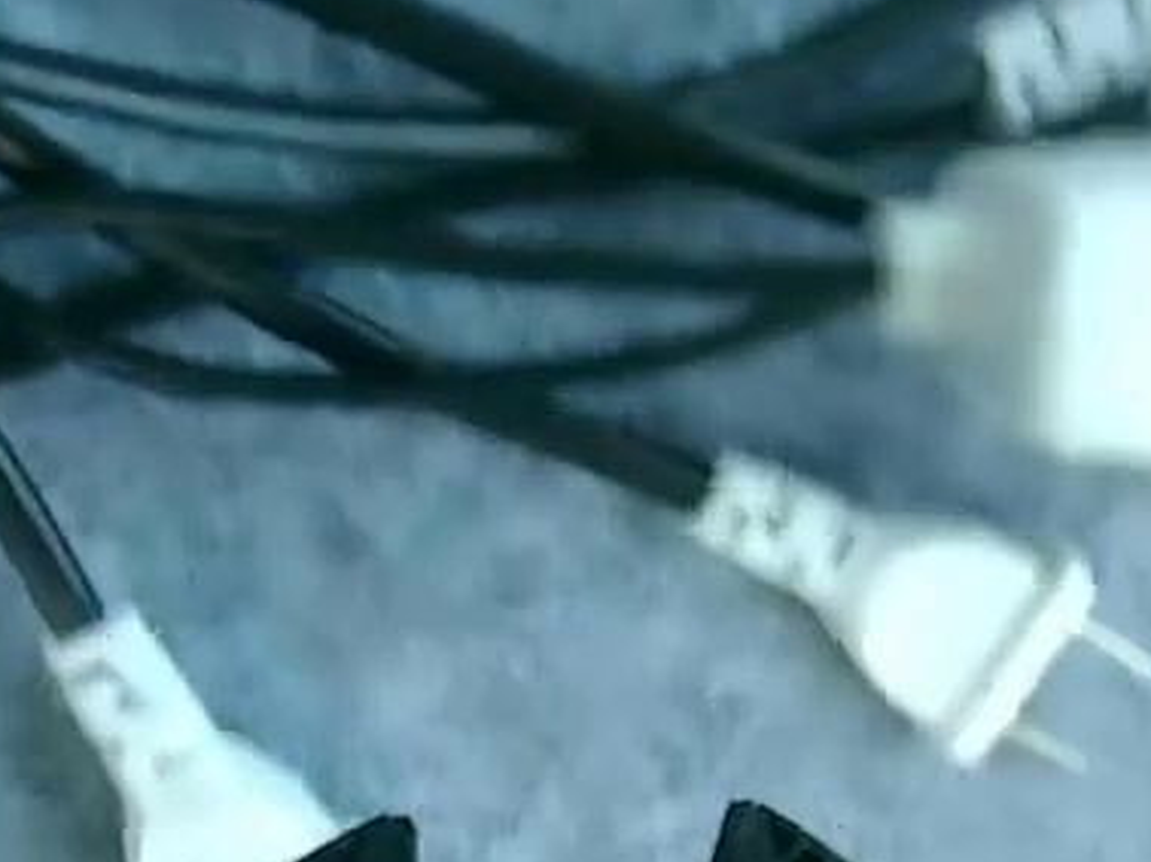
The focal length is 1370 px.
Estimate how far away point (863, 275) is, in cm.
12.4
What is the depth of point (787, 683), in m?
0.148
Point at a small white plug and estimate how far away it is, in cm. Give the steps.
Position in the image: (954, 613)
Edge pixels: (859, 666), (980, 525)
Size in the image = sqrt((980 - 859)^2 + (666 - 525)^2) = 186 px
Physical size ≈ 1.8 cm
Distance = focal length * physical size / size in the image = 1370 * 1.8 / 186 = 13.3 cm
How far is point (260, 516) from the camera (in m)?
0.134
